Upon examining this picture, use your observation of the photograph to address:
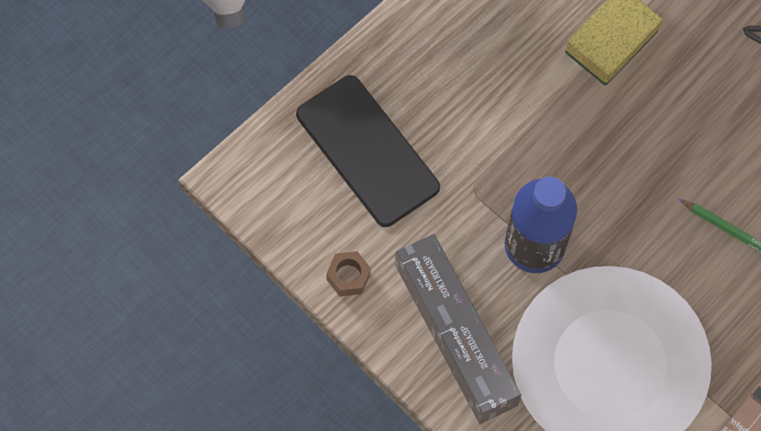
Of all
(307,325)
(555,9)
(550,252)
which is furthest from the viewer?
(307,325)

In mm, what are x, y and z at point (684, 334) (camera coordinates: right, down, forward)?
(299, 117, 2380)

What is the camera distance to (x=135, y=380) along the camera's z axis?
3.223 meters

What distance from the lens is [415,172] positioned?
2436mm

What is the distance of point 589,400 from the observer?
2.361 m

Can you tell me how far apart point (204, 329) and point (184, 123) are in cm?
30.2

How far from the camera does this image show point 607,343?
2382 mm

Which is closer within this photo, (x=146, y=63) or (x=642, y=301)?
(x=642, y=301)

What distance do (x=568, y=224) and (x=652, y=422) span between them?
0.703 feet

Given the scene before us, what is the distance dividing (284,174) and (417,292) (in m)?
0.194

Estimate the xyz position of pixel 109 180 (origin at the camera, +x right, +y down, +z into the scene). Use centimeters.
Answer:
(-37.3, -4.7, 331.9)

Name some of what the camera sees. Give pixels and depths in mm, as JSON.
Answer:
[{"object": "box", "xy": [457, 329], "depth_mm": 2346}, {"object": "plate", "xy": [611, 354], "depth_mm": 2379}]

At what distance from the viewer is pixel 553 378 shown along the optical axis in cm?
236.6

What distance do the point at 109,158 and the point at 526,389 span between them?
1132 millimetres

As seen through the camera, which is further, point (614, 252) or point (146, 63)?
point (146, 63)

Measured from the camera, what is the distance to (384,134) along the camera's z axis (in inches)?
96.42

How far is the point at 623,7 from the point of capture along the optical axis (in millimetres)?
2478

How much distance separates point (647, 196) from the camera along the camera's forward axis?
8.010 ft
